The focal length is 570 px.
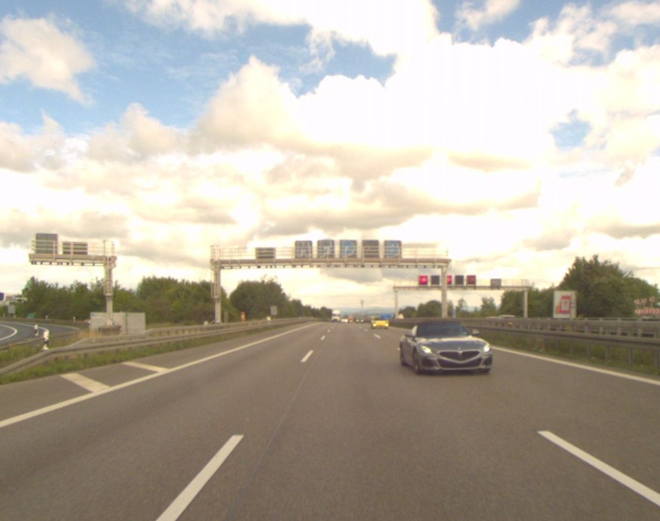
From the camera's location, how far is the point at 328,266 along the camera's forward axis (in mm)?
48878

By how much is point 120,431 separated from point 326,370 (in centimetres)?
877

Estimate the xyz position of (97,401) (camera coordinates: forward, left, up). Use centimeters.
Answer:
(1152, 480, -293)

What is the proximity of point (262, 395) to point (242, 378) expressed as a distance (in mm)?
3527

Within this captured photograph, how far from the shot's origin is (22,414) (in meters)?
10.2

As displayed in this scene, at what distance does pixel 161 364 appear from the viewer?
20749 millimetres

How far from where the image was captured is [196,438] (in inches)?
301

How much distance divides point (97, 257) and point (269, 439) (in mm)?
39547

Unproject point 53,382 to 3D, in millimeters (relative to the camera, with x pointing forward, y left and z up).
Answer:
(15934, 7839, -3470)

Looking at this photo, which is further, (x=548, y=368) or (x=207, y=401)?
(x=548, y=368)

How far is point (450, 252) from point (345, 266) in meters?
9.42

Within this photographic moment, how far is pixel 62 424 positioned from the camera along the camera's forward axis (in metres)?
9.23

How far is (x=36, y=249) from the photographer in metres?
42.8

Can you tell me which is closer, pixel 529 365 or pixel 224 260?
pixel 529 365

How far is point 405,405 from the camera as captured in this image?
32.9ft

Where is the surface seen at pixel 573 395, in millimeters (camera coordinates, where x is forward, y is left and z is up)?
(10502, -4649, -2583)

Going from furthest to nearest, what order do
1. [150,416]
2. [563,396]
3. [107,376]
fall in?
[107,376]
[563,396]
[150,416]

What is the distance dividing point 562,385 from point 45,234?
41192 mm

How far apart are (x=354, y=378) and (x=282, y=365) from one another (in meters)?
4.86

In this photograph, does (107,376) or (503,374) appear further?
(107,376)

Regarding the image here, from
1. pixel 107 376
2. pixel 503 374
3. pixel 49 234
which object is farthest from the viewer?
pixel 49 234

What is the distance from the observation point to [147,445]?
288 inches

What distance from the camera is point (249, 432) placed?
7977mm
